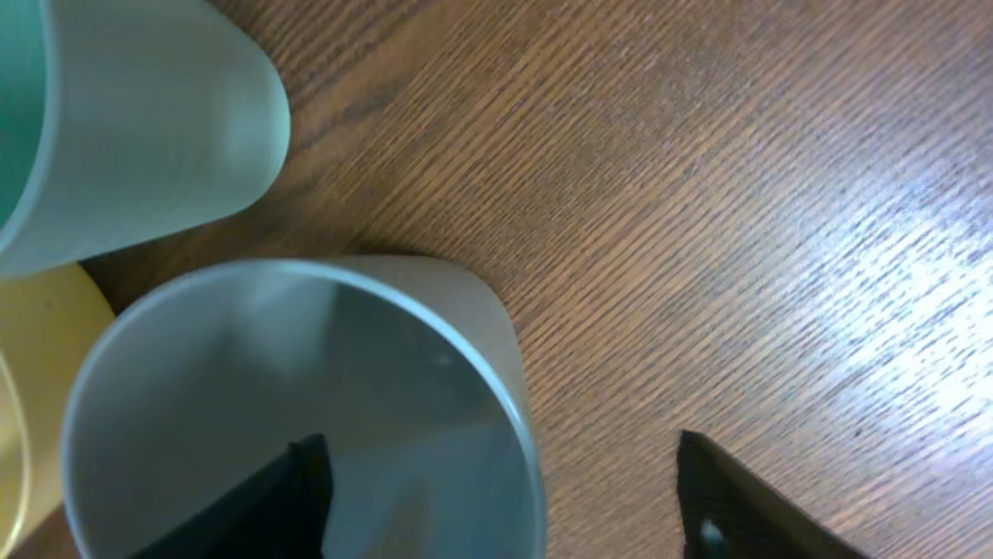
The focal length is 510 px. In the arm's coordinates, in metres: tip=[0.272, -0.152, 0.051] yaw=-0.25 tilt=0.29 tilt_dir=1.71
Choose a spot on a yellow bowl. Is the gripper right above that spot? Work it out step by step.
Yellow bowl: pixel (56, 315)
Going straight down, the gripper lands at: (515, 361)
Error right in the image ≈ -0.125 m
Error up in the image ≈ 0.016 m
Image right, in the arm's axes = (cos(yaw), sin(yaw)) = (cos(-0.25), sin(-0.25)) = (0.969, -0.247)
Image up, in the arm's axes = (-sin(yaw), cos(yaw)) = (0.247, 0.969)
Move = error right × image right + error up × image up = -0.125 × (0.969, -0.247) + 0.016 × (0.247, 0.969) = (-0.117, 0.046) m
Target = tip + move = (0.272, -0.152) + (-0.117, 0.046) = (0.155, -0.106) m
Length of the move = √((-0.117)² + 0.046²) = 0.126 m
Lined up (within 0.02 m)? 0.126 ≥ 0.02, so no
